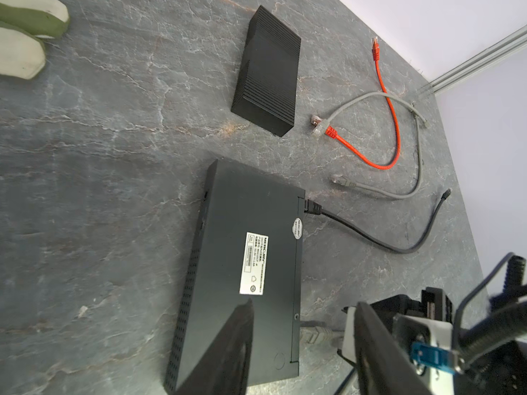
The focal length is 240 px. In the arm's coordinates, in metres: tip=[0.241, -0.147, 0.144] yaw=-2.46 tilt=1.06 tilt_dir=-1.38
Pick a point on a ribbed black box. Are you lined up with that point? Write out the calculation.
Ribbed black box: pixel (267, 78)
Going straight down, the gripper lands at: (199, 310)
Offset right in the picture ≈ 0.038 m
Offset up in the picture ≈ 0.219 m
Picture right, in the arm's axes = (cos(yaw), sin(yaw)) = (cos(-2.46), sin(-2.46)) = (-0.777, -0.630)
Picture up, in the arm's axes = (-sin(yaw), cos(yaw)) = (0.630, -0.777)
Move = offset right × picture right + offset up × picture up = 0.038 × (-0.777, -0.630) + 0.219 × (0.630, -0.777) = (0.108, -0.194) m
Goal = tip + move = (0.241, -0.147) + (0.108, -0.194) = (0.349, -0.341) m
Length of the move = √(0.108² + (-0.194)²) = 0.222 m
Lined up (within 0.02 m)? 0.222 ≥ 0.02, so no
